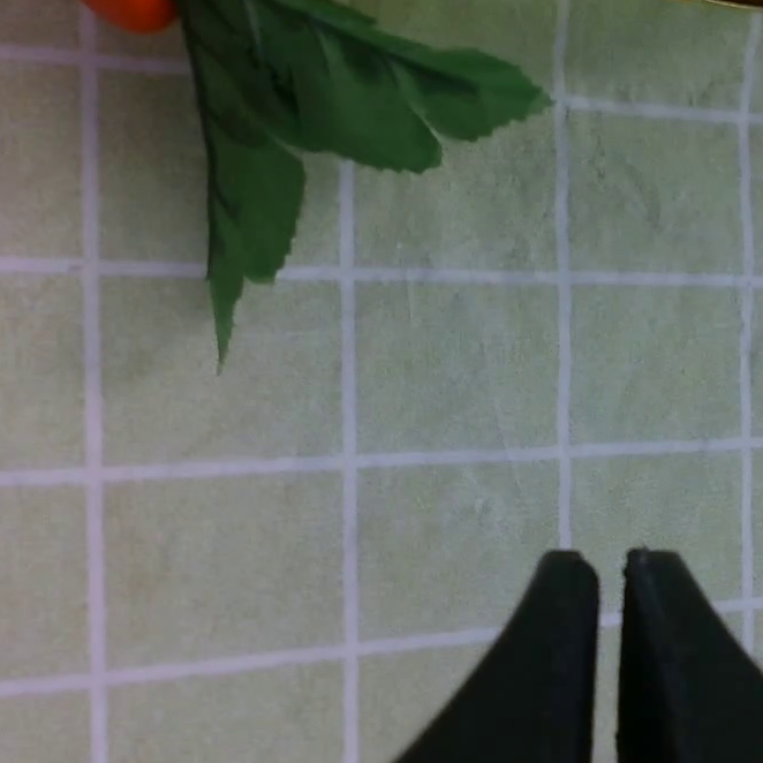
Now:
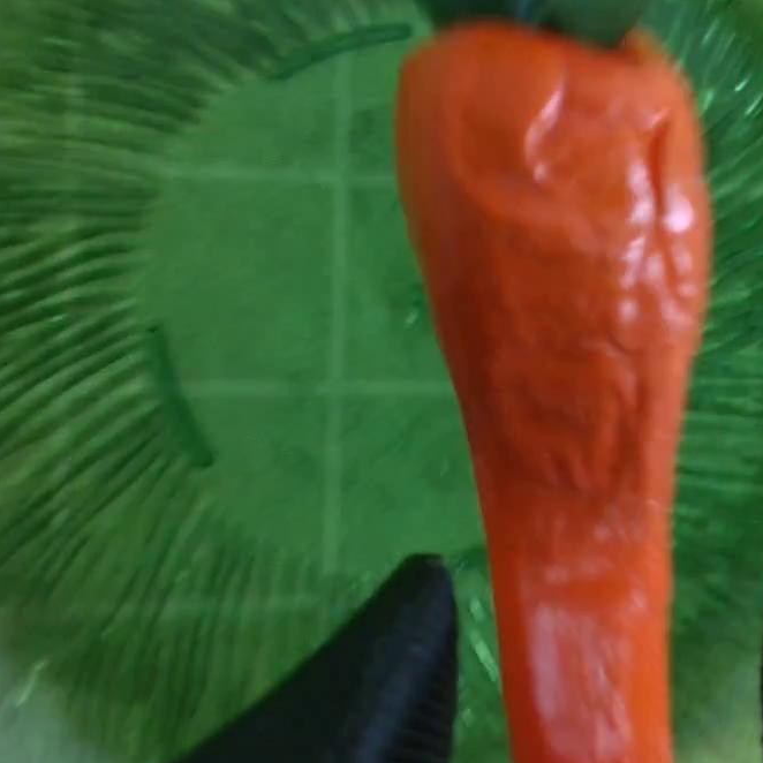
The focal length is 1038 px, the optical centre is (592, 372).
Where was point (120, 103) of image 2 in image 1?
out of view
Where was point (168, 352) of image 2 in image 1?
out of view
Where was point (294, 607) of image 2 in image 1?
out of view
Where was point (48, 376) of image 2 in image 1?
out of view
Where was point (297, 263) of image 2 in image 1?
out of view
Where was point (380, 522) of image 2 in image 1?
out of view
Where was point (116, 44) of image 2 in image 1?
out of view
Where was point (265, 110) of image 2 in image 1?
out of view
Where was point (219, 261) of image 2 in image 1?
out of view
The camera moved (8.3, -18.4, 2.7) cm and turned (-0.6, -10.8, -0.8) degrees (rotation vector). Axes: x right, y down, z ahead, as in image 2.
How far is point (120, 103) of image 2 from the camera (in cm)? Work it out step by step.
Match in image 1: out of view, so can't triangulate
Estimated depth ~ 18.9 cm
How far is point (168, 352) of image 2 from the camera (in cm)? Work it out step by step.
Match in image 1: out of view, so can't triangulate
Estimated depth ~ 19.4 cm
